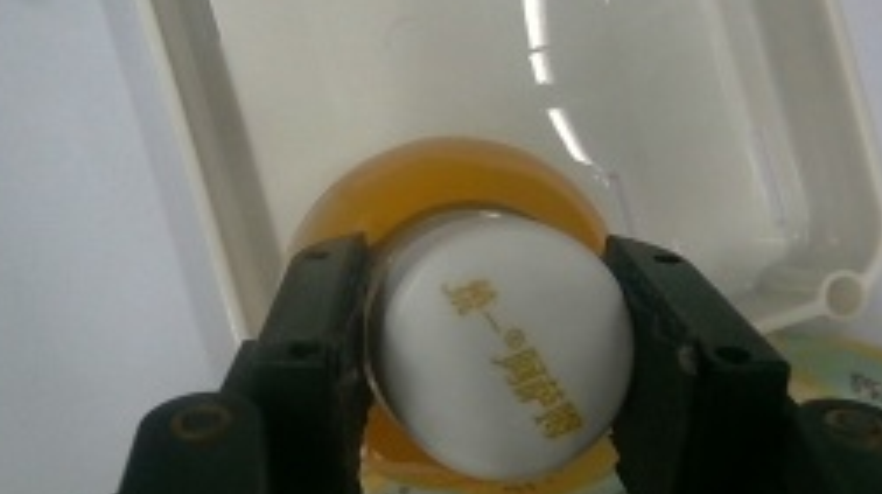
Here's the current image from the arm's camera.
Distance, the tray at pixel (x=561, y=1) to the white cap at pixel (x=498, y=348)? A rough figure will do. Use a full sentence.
The segment joining the tray at pixel (x=561, y=1) and the white cap at pixel (x=498, y=348) has a length of 203 mm.
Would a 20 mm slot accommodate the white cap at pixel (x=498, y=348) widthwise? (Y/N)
N
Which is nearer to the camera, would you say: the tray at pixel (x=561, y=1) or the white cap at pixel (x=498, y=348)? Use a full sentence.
Measured from the camera, the closer of the tray at pixel (x=561, y=1) and the white cap at pixel (x=498, y=348) is the white cap.
